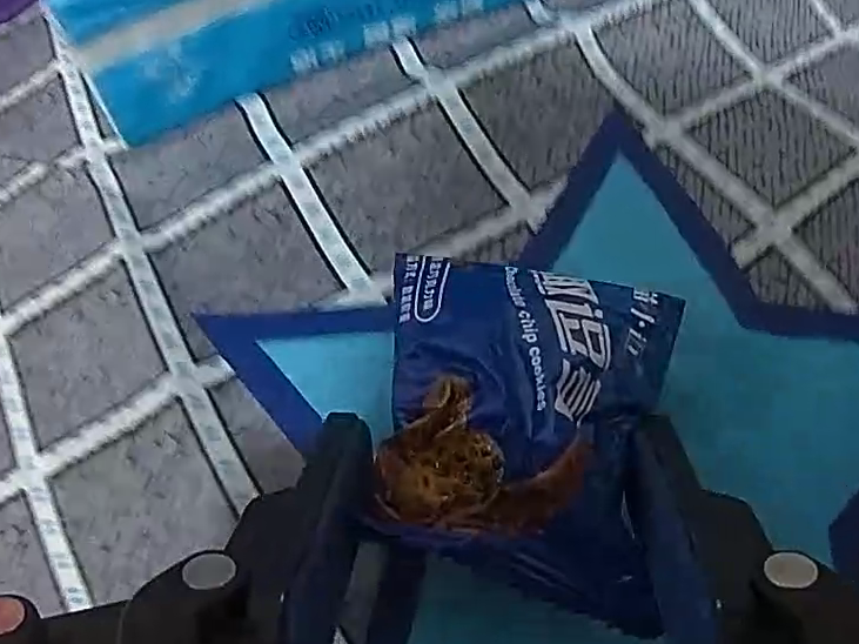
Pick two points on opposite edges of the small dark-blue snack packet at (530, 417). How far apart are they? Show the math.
Real size ≈ 5.1 cm
Opposite edges: (513, 582), (546, 273)
Size in pixels = √((546 - 513)² + (582 - 273)²) = 311 px
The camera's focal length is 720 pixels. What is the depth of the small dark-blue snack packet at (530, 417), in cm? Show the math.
Distance from the camera = focal length · real size / size in pixels = 720 · 5.1 / 311 = 11.8 cm
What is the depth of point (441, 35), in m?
0.190
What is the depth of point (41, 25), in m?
0.192
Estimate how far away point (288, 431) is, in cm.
13.3
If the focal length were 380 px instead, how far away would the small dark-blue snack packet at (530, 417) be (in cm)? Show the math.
Distance from the camera = focal length · real size / size in pixels = 380 · 5.1 / 311 = 6.2 cm
